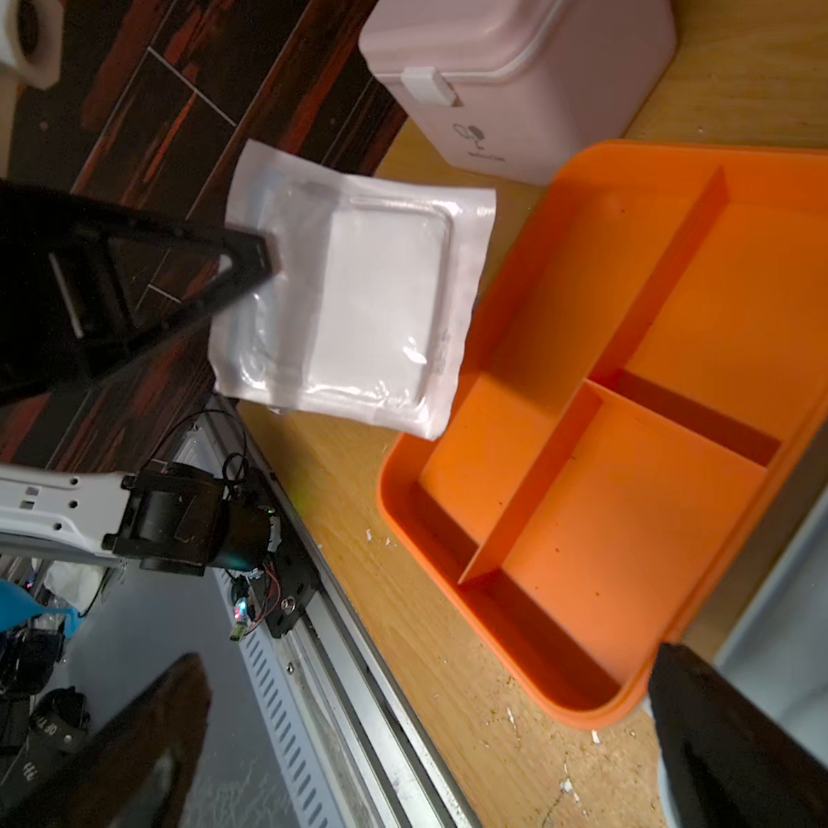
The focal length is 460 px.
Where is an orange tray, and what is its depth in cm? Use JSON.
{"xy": [706, 277], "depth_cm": 20.8}
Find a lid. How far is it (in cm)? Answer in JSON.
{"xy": [453, 36], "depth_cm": 32.5}
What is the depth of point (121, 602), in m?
0.685
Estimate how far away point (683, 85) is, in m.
0.375
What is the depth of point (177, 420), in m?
0.724
